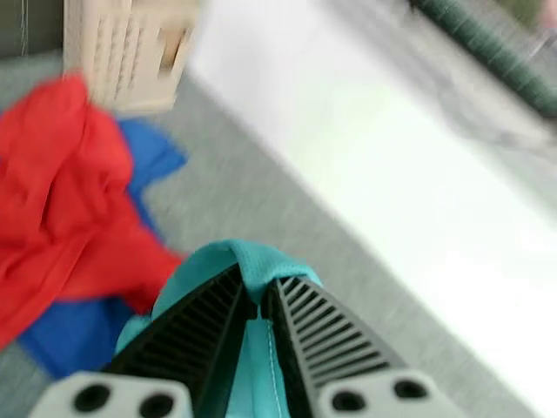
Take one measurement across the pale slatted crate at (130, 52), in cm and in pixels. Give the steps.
Actual size: about 14.2 cm
Opposite edges: (63, 57), (187, 57)
Size in the image = 187 - 63 = 124 px
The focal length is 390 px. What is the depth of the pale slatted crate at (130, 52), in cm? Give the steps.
Depth = focal length * actual size / size in the image = 390 * 14.2 / 124 = 44.7 cm
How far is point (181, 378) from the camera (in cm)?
8.2
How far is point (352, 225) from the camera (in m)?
0.584
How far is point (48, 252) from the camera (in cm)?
33.9
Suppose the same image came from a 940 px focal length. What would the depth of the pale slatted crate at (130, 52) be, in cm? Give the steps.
Depth = focal length * actual size / size in the image = 940 * 14.2 / 124 = 107.6 cm
